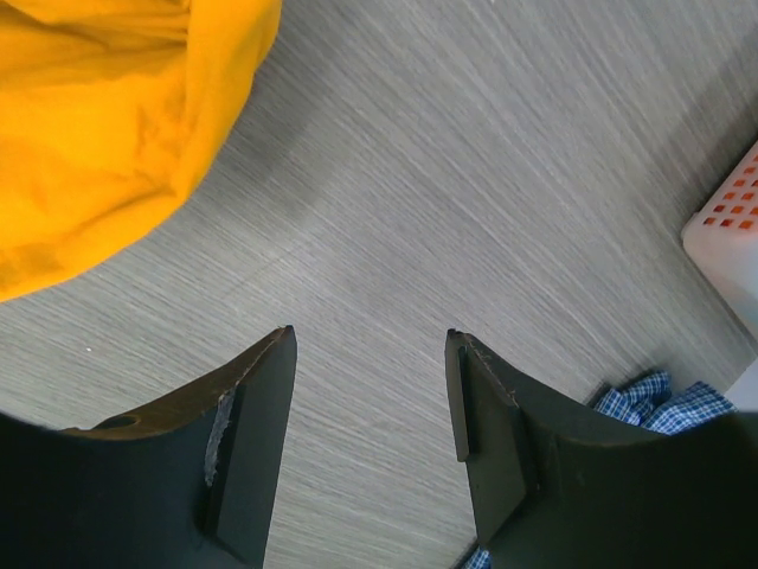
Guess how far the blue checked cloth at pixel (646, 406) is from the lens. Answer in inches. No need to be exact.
14 inches.

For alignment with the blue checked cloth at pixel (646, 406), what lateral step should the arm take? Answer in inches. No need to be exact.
Right: 8 inches.

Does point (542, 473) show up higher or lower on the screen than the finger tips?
Lower.

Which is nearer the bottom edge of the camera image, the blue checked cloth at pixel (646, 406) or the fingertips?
The blue checked cloth at pixel (646, 406).

